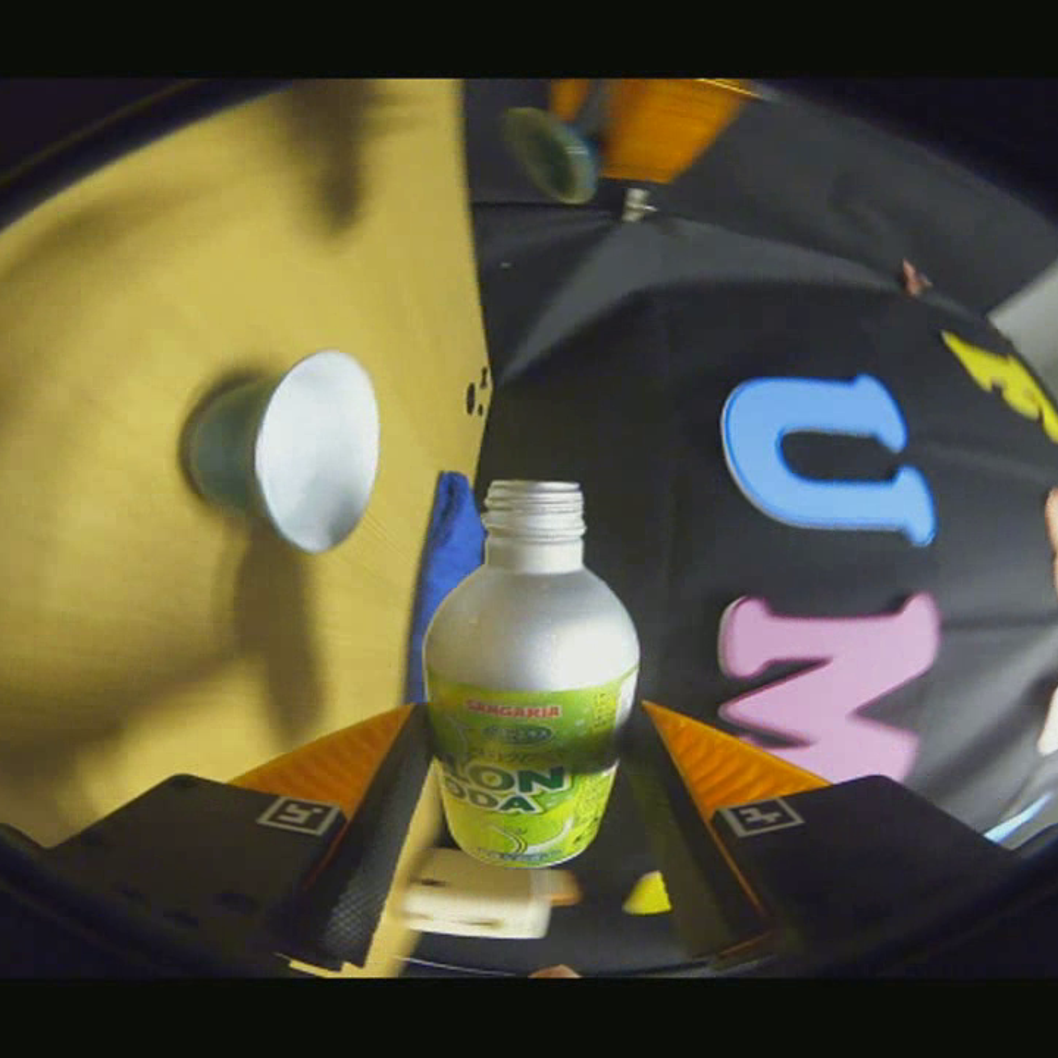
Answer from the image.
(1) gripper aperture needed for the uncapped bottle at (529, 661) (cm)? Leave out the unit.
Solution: 5.6
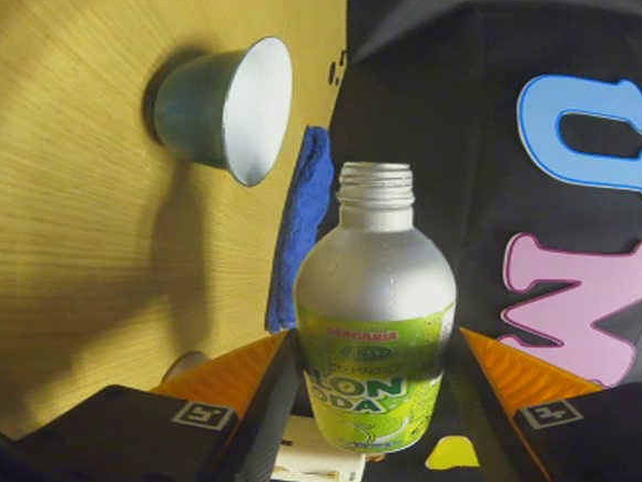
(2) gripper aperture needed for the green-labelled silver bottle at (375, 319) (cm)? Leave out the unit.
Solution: 5.6
